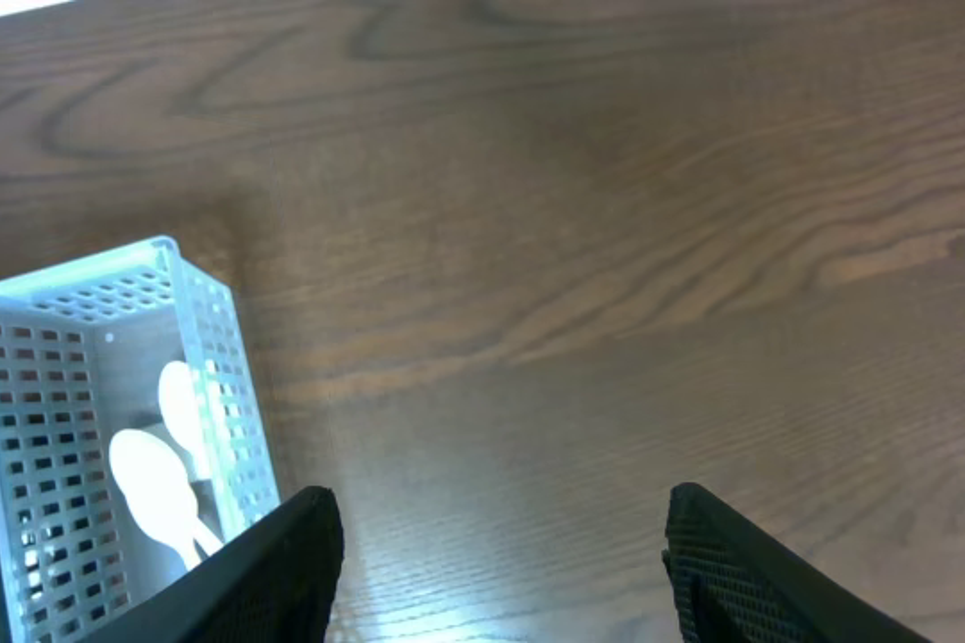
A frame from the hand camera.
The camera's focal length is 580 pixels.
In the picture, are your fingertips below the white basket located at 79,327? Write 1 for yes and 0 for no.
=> 1.
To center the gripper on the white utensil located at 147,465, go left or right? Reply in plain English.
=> To line up with the white utensil located at 147,465, the gripper must shift left.
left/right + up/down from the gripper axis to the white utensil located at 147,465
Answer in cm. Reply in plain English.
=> Aligning the claw with the white utensil located at 147,465 in gripper coordinates takes 22.6 cm to the left and 17.1 cm down.
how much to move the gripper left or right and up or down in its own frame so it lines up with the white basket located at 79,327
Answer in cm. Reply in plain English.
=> To center the white basket located at 79,327 on the tool axis, the gripper moves 28.3 cm to the left and 9.6 cm down.
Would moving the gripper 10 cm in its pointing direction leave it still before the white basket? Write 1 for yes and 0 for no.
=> 1
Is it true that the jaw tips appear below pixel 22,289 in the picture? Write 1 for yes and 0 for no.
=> 1.
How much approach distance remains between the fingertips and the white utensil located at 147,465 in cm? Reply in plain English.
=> The axial distance from the jaws to the white utensil located at 147,465 is 22.7 cm.
